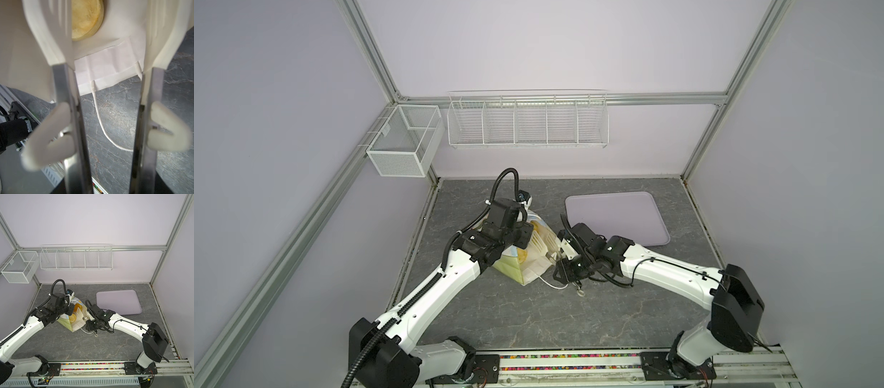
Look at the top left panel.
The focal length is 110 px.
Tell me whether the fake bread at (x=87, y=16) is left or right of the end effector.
left
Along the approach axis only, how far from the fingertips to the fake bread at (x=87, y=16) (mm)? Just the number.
81
